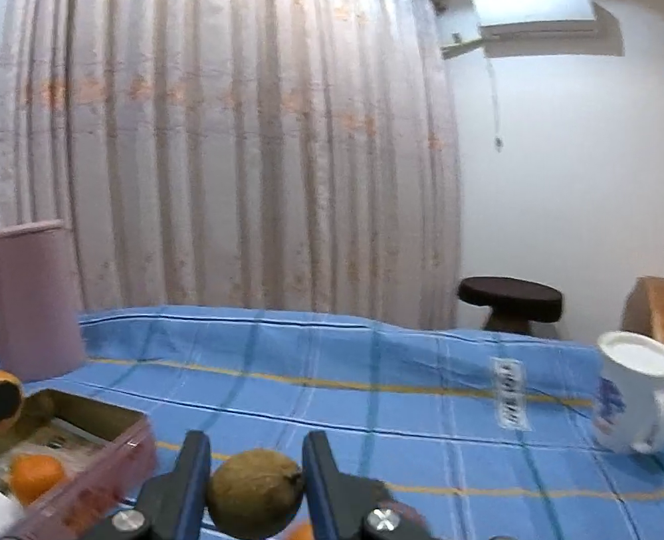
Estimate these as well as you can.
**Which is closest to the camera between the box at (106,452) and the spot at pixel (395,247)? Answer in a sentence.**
In this photo, of the box at (106,452) and the spot at pixel (395,247), the one closer to the camera is the box at (106,452).

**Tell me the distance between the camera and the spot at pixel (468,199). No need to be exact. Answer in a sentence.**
Looking through the camera, the spot at pixel (468,199) is about 9 feet away.

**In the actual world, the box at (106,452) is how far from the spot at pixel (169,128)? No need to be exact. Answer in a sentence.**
The box at (106,452) and the spot at pixel (169,128) are 4 feet apart.

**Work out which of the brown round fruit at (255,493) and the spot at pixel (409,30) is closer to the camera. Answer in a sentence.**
From the camera's viewpoint, the closer of the brown round fruit at (255,493) and the spot at pixel (409,30) is the brown round fruit at (255,493).

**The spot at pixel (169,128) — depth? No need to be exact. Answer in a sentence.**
The depth of the spot at pixel (169,128) is 4 feet.

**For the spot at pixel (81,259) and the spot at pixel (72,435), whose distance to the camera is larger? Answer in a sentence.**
Of the spot at pixel (81,259) and the spot at pixel (72,435), the one with the larger depth is the spot at pixel (81,259).

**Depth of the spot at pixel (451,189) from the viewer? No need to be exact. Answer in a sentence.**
Seen from the camera, the spot at pixel (451,189) lies at a depth of 8 feet.

